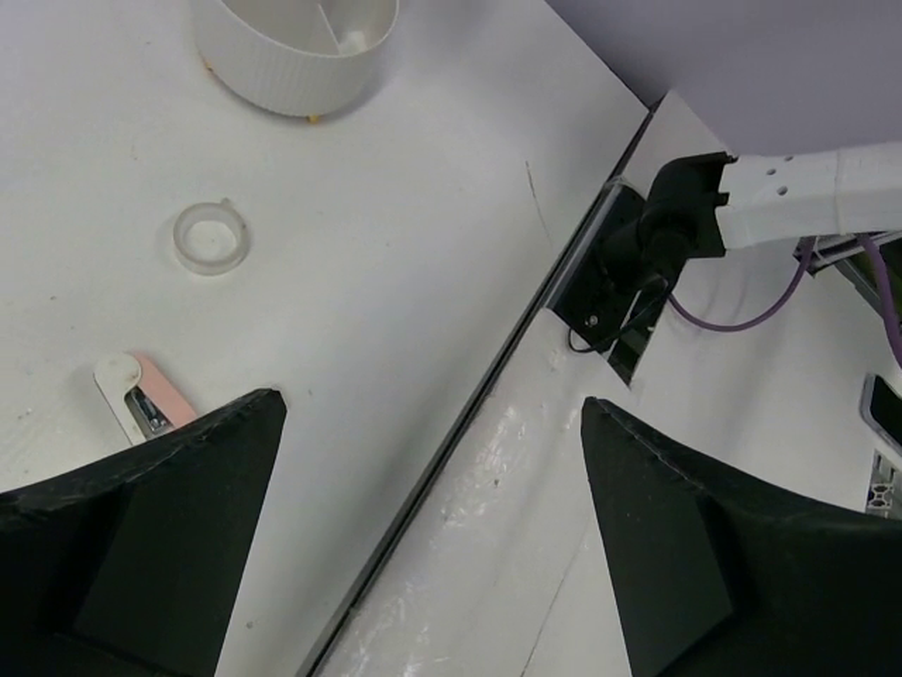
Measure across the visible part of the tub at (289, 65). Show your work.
True size ≈ 13.3 cm
Edge pixels: (203, 59), (377, 59)
Apparent size = 377 - 203 = 174 px
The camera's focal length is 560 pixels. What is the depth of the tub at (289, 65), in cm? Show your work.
Distance from the camera = focal length · true size / apparent size = 560 · 13.3 / 174 = 42.8 cm
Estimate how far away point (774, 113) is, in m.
0.665
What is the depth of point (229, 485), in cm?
11.7
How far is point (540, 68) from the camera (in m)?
0.626
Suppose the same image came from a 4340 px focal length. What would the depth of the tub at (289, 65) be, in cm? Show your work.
Distance from the camera = focal length · true size / apparent size = 4340 · 13.3 / 174 = 331.7 cm
